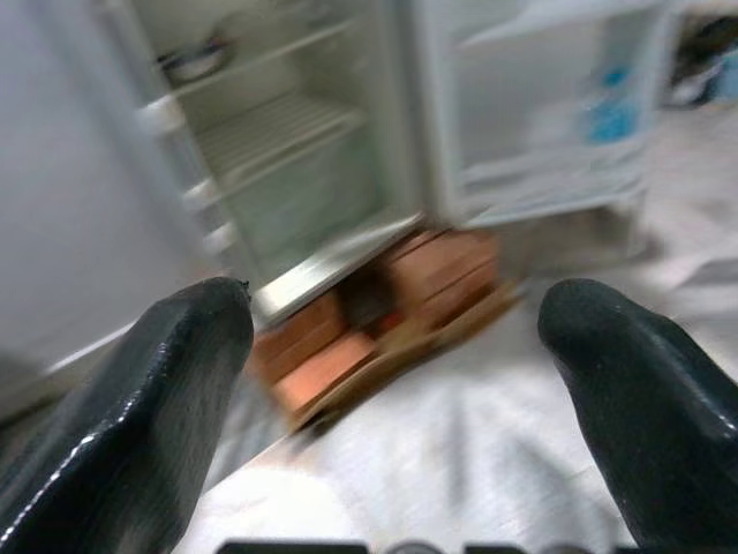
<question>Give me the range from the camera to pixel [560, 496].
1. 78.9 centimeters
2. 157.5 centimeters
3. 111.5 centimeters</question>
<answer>1. 78.9 centimeters</answer>
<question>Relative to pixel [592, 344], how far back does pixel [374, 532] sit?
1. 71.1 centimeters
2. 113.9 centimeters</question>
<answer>1. 71.1 centimeters</answer>
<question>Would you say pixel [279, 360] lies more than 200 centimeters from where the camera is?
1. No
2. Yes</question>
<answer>1. No</answer>
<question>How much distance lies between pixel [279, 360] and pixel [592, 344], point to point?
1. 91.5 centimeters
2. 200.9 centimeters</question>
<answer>1. 91.5 centimeters</answer>
